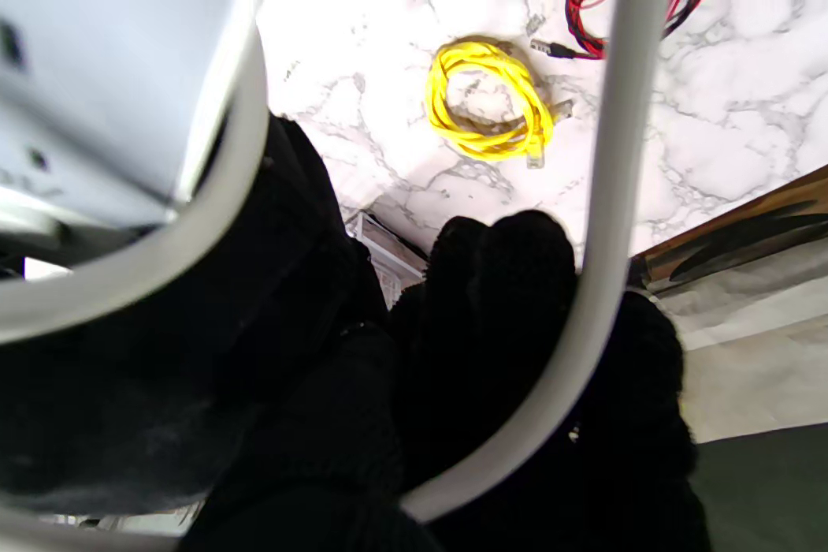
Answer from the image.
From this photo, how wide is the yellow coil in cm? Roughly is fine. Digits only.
8
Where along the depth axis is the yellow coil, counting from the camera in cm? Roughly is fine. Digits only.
28
